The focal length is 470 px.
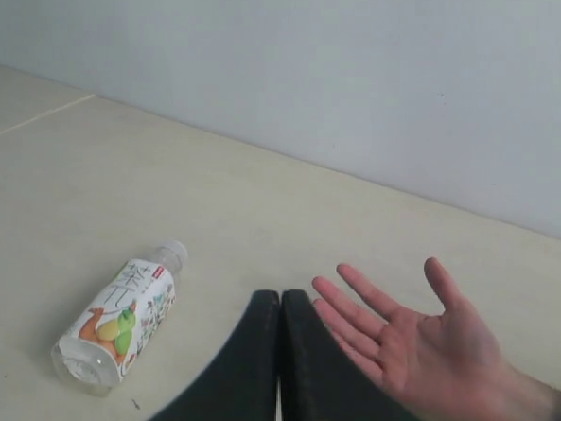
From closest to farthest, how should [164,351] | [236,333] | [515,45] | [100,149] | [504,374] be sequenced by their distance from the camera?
[236,333]
[504,374]
[164,351]
[515,45]
[100,149]

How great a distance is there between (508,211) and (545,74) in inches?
7.99

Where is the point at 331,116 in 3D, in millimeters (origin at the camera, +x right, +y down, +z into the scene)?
(82, -151, 747)

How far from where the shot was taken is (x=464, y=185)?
0.692 meters

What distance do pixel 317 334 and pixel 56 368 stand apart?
47.8cm

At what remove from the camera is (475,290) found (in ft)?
1.893

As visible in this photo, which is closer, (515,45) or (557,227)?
(515,45)

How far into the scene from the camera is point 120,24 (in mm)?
876

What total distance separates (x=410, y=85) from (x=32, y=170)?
62.3 cm

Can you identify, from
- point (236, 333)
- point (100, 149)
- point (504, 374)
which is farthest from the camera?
point (100, 149)

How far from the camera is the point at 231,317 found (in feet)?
1.773

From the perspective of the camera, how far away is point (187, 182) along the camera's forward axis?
2.513 feet

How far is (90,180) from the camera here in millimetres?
765

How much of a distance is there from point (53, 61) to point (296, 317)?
44.86 inches

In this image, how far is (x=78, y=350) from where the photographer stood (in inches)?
17.38

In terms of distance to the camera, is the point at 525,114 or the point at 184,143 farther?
the point at 184,143

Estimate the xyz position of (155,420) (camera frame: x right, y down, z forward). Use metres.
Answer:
(-0.017, 0.029, 0.065)

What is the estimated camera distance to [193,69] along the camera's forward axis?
0.844 meters

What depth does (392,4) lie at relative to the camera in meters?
0.605

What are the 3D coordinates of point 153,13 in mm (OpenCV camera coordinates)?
(-225, -350, 821)

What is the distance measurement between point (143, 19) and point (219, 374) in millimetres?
883

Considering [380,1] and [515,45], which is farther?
[380,1]

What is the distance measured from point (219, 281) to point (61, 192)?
1.085 ft
